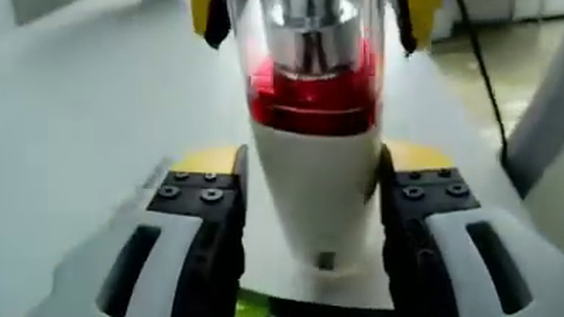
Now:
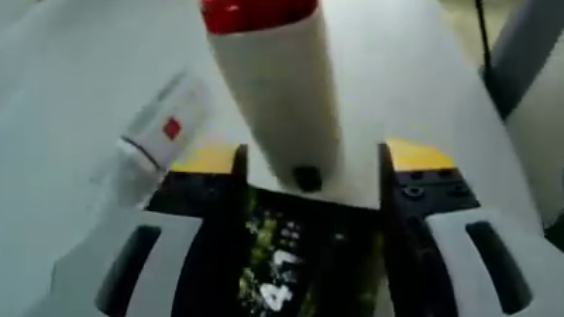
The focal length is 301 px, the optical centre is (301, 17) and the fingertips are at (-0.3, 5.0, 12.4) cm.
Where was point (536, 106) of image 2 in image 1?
[554, 186]
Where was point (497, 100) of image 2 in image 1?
[515, 181]
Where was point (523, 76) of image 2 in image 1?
[544, 156]
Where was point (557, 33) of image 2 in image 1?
out of view
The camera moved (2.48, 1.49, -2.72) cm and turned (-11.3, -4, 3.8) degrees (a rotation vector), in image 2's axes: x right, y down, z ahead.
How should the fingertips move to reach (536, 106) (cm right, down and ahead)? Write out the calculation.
Match in image 1: (554, 186)
Lens distortion: too large to triangulate
Depth by eye ≈ 15.6 cm
Right of the camera ≈ 16.5 cm
Down from the camera ≈ 6.2 cm
Offset = (right, down, depth) - fingertips = (16.5, 6.2, 15.6) - (-0.3, 5.0, 12.4) = (16.8, 1.2, 3.2) cm
If I closed now, would that point be between the fingertips? no
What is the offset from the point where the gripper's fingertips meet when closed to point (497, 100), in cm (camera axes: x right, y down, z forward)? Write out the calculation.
Match in image 1: (515, 181)
Lens distortion: too large to triangulate
Depth by eye ≈ 18.8 cm
Right of the camera ≈ 14.9 cm
Down from the camera ≈ 6.3 cm
Offset = (right, down, depth) - fingertips = (14.9, 6.3, 18.8) - (-0.3, 5.0, 12.4) = (15.2, 1.3, 6.4) cm
If I closed now, would that point be between the fingertips? no
